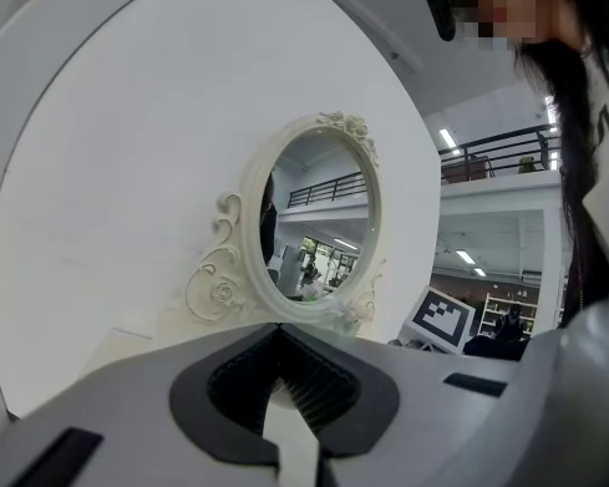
What's the depth to the spot at pixel x=137, y=204, in centimetres? A rough figure will do. Reply in plain English. Around 32 cm.
Compute the depth of the spot at pixel x=156, y=268 in camera coordinates. Answer in centimetres. A rough figure will do. Reply in plain English. About 35 cm from the camera.
For the log: distance between the spot at pixel x=128, y=270 and the spot at pixel x=204, y=292, in centimetres? A rough figure will do. Reply in plain English. It comes to 19 cm.
the depth at the spot at pixel x=147, y=128, in centimetres? A rough figure will do. Reply in plain English. I'd estimate 31 cm.
What's the depth of the spot at pixel x=128, y=270 in this frame, in centimetres? A rough figure will do. Reply in plain English. 32 cm from the camera.
